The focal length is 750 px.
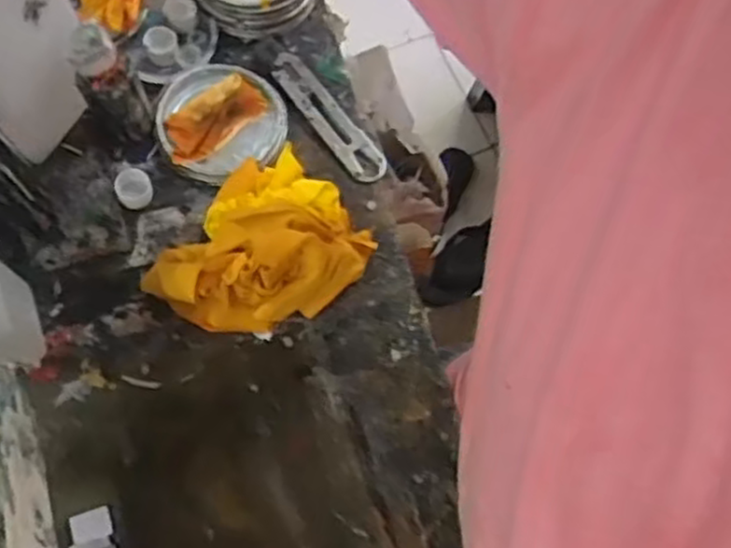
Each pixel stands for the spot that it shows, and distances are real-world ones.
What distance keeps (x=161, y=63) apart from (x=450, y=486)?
415mm

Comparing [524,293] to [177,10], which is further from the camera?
[177,10]

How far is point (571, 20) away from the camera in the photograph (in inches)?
10.81

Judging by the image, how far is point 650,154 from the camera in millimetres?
254

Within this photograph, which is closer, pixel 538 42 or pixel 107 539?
pixel 538 42

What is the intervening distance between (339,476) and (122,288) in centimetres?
21.9

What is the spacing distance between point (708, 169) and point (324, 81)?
443 millimetres

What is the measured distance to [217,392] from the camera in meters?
0.55

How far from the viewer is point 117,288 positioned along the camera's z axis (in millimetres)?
573

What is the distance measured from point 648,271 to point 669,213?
0.075 ft

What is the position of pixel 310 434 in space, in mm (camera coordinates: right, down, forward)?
(-40, 116, 538)

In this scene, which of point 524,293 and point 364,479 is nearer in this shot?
point 524,293

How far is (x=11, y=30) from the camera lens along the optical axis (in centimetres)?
48.7

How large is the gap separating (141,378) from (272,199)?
0.533 ft

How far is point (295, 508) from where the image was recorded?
518 mm

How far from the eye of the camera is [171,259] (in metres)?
0.55

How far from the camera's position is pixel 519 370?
13.50 inches

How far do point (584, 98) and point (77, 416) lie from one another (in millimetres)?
418

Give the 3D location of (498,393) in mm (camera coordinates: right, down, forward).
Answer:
(65, 58, 365)

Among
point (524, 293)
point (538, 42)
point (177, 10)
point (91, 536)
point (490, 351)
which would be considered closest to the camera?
point (538, 42)

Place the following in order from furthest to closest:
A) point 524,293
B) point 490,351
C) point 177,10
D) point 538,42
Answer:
point 177,10
point 490,351
point 524,293
point 538,42

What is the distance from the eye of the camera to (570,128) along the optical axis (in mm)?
286

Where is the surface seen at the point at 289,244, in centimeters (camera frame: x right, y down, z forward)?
(-5.2, -2.1, 51.5)
